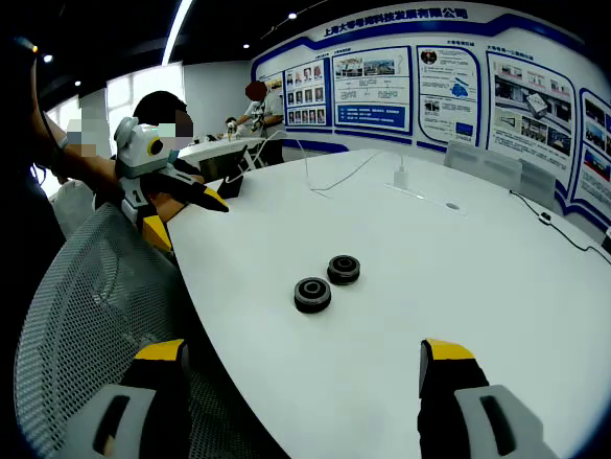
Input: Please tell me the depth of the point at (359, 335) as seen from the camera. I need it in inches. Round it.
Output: roughly 8 in
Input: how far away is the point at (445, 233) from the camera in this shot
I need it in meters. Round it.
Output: roughly 0.38 m
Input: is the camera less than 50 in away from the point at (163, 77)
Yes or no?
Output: no
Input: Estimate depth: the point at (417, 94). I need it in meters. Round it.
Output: roughly 1.73 m
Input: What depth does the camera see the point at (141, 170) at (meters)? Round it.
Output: roughly 0.23 m
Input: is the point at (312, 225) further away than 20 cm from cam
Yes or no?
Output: yes
